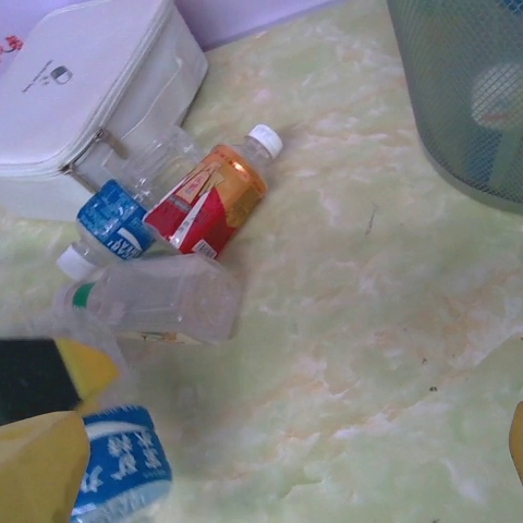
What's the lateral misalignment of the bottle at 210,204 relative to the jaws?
Left by 6.3cm.
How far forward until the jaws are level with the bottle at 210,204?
25.0cm.
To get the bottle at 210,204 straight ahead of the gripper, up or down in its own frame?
Down.
